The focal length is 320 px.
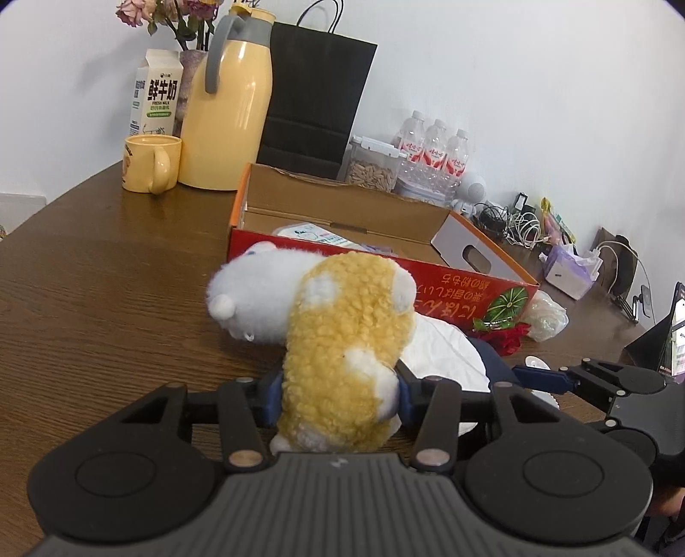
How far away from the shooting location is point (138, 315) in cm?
21.3

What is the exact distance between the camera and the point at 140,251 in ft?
0.926

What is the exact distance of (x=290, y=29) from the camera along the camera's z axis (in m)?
0.468

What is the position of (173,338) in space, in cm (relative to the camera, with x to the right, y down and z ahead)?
(-12.2, 3.8, 20.9)

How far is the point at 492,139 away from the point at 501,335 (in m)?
0.692

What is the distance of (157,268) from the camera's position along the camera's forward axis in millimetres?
269

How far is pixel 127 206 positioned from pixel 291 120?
358 millimetres

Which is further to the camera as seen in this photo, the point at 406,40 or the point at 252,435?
the point at 406,40

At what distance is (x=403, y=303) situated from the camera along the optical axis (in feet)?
0.462

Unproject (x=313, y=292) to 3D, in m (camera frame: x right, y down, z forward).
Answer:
(-0.012, 0.003, 0.139)

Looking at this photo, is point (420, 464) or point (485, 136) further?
point (485, 136)

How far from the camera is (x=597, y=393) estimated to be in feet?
0.545

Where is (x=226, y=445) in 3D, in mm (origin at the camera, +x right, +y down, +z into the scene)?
(-26, 36, 63)

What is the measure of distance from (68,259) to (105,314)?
0.342 ft

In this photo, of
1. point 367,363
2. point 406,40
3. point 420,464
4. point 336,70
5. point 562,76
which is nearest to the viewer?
point 420,464

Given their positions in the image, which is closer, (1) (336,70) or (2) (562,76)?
(1) (336,70)

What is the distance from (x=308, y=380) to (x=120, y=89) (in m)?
0.830

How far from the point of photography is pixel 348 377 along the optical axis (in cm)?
11.4

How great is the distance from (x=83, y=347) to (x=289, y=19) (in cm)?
72.1

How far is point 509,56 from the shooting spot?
1.983 feet

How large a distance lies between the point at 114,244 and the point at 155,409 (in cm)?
28.7

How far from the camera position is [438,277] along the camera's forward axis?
273mm

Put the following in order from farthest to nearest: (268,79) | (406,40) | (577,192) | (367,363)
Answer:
(577,192)
(406,40)
(268,79)
(367,363)
